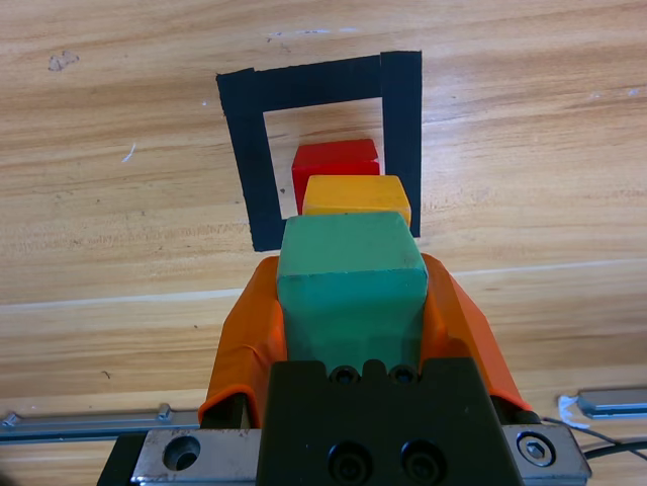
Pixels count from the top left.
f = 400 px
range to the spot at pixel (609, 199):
8.8 inches.
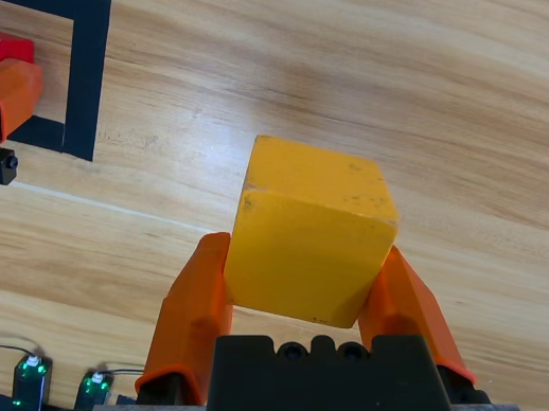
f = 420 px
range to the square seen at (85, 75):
10.0 inches.
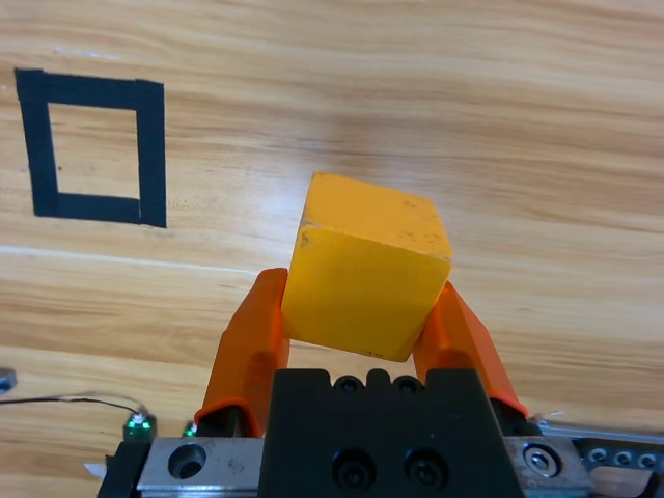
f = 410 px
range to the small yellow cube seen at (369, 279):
4.5 inches.
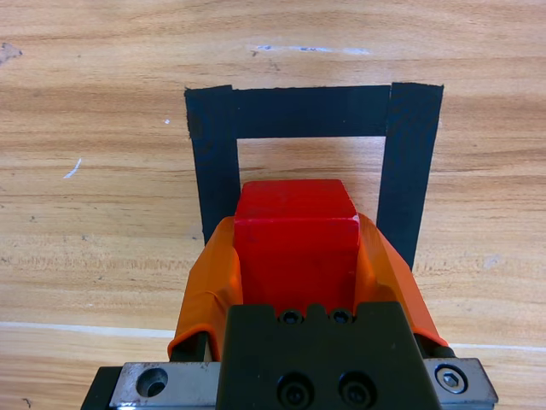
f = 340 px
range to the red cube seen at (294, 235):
4.2 inches.
